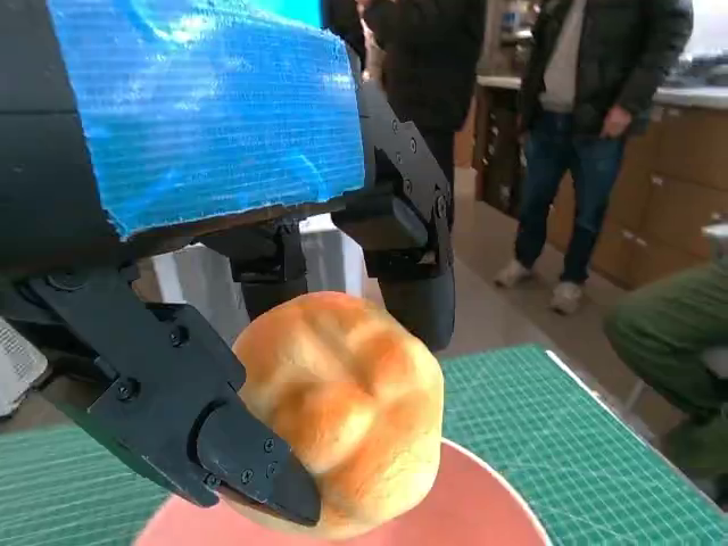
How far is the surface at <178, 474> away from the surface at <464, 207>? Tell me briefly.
Roughly 131.9 inches in a straight line.
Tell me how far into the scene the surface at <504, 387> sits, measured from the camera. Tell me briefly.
Maybe 17.4 inches.
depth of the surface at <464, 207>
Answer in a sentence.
The surface at <464, 207> sits about 129.7 inches away.
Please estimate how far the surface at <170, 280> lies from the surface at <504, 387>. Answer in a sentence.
They're about 46.5 inches apart.
